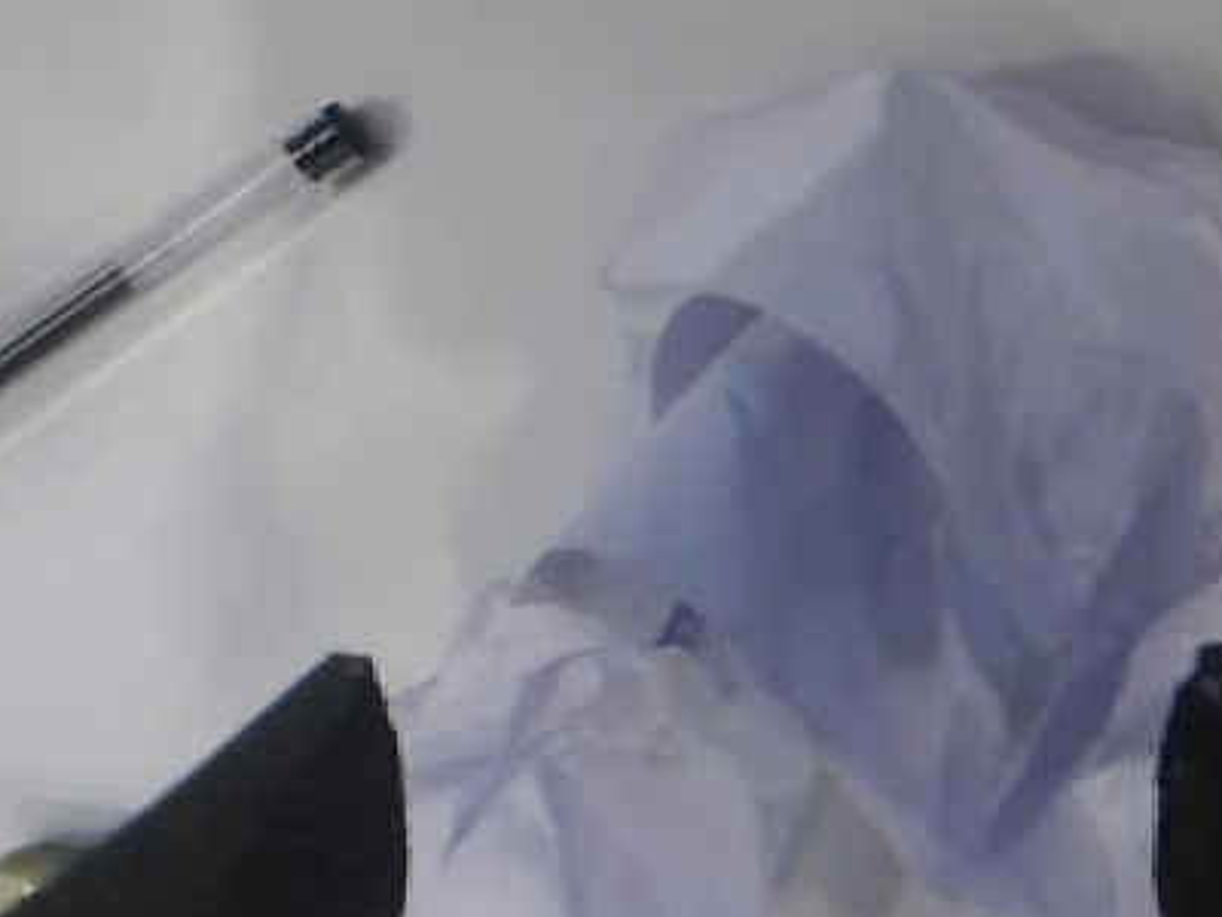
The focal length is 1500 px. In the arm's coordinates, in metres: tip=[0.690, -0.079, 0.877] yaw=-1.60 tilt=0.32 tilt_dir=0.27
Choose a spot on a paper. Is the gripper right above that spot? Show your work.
Paper: at (994, 625)
Going straight down, the gripper lands at: (771, 691)
Offset right in the image ≈ 0.019 m
Offset up in the image ≈ 0.003 m
Image right, in the arm's axes = (cos(yaw), sin(yaw)) = (cos(-1.60), sin(-1.60)) = (-0.029, -1.000)
Image up, in the arm's axes = (-sin(yaw), cos(yaw)) = (1.000, -0.029)
Move = offset right × image right + offset up × image up = 0.019 × (-0.029, -1.000) + 0.003 × (1.000, -0.029) = (0.002, -0.019) m
Goal = tip + move = (0.690, -0.079) + (0.002, -0.019) = (0.692, -0.098) m
Length of the move = √(0.002² + (-0.019)²) = 0.019 m
Lined up (within 0.02 m)? 0.019 < 0.02, so yes
